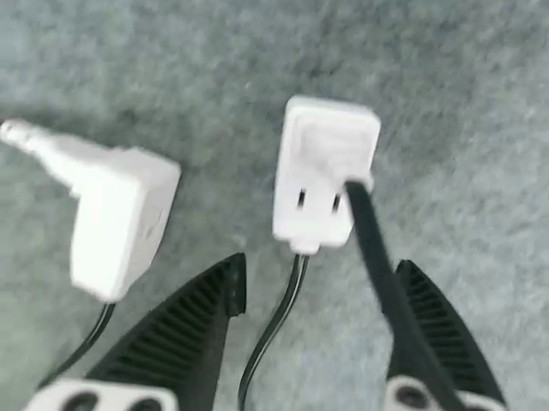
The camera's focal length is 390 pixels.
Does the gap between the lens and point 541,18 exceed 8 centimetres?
yes
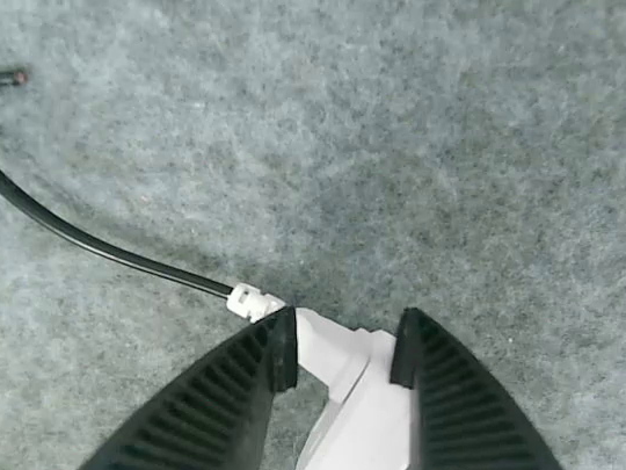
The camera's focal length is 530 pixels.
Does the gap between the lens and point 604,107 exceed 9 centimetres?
yes
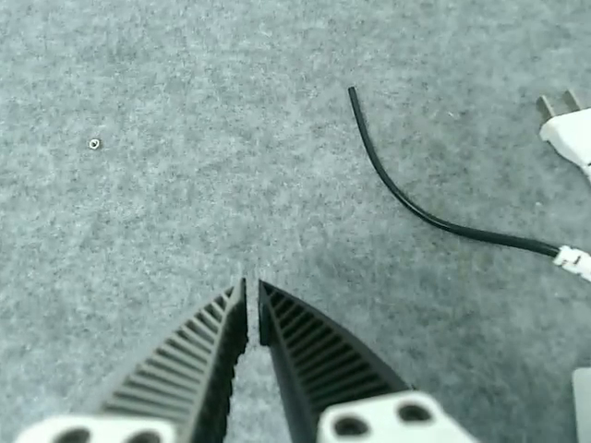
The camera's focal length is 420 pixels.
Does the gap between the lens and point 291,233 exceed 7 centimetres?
yes
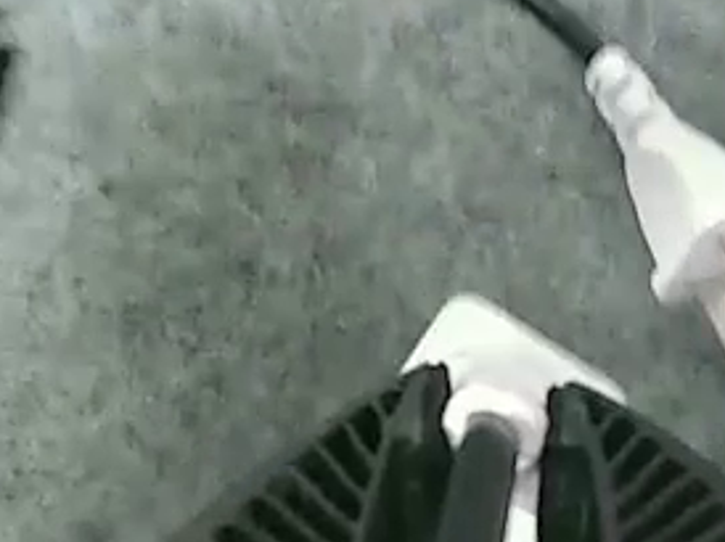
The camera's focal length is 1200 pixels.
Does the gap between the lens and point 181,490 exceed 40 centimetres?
no
